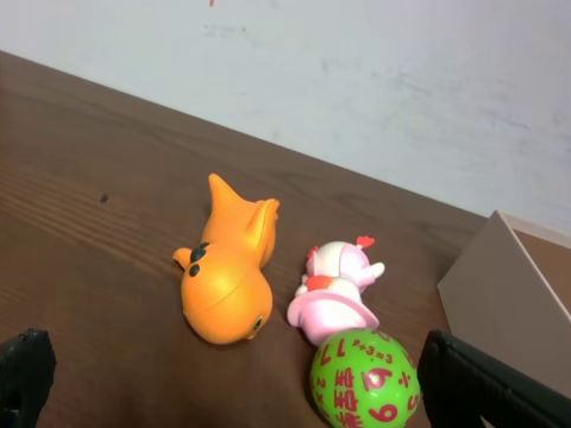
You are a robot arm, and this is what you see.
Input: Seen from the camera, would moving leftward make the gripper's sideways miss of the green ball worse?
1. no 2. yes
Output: 2
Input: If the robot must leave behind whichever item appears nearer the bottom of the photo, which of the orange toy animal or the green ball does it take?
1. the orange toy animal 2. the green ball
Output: 1
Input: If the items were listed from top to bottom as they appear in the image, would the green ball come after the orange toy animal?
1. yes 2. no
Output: 1
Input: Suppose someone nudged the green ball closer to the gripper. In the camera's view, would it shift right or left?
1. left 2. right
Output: 1
